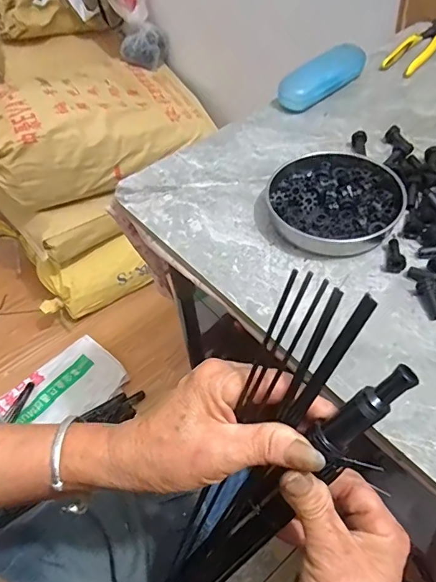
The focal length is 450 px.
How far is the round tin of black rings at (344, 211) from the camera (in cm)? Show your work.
Opposite edges: (266, 202), (407, 202)
Real size: about 15.0 cm
Apparent size = 407 - 266 = 141 px
Depth = focal length * real size / apparent size = 450 * 15.0 / 141 = 47.9 cm
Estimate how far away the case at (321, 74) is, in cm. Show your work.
Opposite edges: (278, 104), (363, 50)
Real size: about 13.5 cm
Apparent size = sqrt((363 - 278)^2 + (104 - 50)^2) = 101 px
Depth = focal length * real size / apparent size = 450 * 13.5 / 101 = 60.1 cm
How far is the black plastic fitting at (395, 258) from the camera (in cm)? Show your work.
Opposite edges: (396, 238), (394, 273)
Real size: about 3.5 cm
Apparent size = sqrt((396 - 394)^2 + (273 - 238)^2) = 35 px
Depth = focal length * real size / apparent size = 450 * 3.5 / 35 = 45.0 cm
